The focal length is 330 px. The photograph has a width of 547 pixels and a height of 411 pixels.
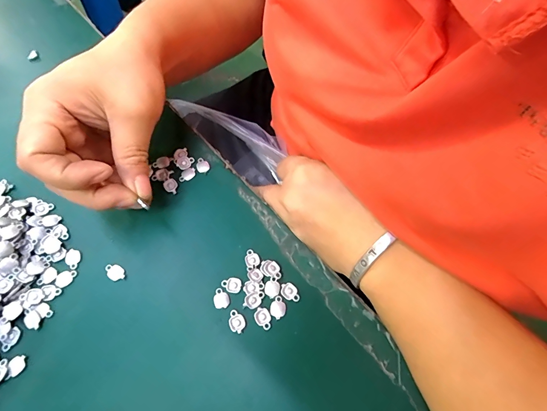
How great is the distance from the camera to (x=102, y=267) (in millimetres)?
224

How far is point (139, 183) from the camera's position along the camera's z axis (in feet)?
0.689

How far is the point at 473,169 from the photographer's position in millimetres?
141

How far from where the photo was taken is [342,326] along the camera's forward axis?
21.4cm

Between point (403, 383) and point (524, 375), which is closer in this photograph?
point (524, 375)

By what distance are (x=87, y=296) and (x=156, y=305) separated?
0.046 metres

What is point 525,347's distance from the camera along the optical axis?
0.160m

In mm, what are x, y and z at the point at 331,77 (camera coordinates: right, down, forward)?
(34, -74, 192)

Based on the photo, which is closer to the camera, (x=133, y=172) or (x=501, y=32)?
(x=501, y=32)

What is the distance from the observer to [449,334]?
16.8 centimetres

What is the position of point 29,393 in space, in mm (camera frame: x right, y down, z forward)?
(-143, 110, 193)

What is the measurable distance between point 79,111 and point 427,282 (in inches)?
8.49

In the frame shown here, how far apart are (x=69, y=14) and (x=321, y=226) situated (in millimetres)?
336

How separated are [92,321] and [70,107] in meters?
0.131

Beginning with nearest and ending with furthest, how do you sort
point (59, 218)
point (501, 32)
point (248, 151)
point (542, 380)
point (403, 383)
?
point (501, 32) → point (542, 380) → point (403, 383) → point (59, 218) → point (248, 151)

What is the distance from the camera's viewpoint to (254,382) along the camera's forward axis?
7.88 inches

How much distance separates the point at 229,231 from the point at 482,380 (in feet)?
0.545

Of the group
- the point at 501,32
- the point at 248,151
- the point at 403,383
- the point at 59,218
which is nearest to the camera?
the point at 501,32

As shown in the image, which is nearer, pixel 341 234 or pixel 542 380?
pixel 542 380

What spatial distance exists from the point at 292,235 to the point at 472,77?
14.5cm

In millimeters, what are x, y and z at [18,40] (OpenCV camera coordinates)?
(-245, -159, 319)

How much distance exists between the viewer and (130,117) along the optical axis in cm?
19.9

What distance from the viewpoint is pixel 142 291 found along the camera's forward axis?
0.716ft
